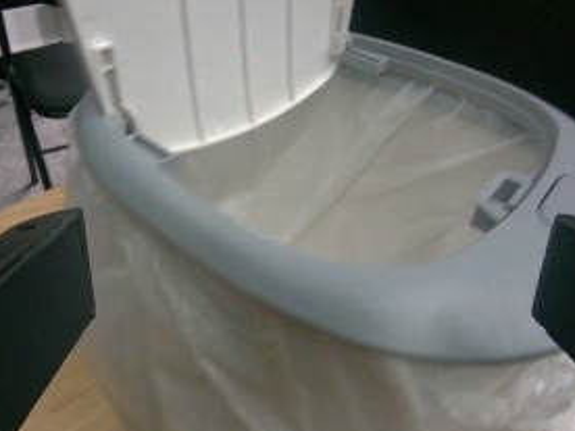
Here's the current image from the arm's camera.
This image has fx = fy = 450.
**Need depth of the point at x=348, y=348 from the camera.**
11.1 cm

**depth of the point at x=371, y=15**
139.4 cm

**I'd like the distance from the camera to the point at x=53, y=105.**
106.0 cm

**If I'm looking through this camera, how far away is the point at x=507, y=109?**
22.7 cm

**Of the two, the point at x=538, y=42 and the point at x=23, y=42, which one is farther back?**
the point at x=23, y=42

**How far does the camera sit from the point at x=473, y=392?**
11.2 cm

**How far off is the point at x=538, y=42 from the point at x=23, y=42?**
178.8 cm

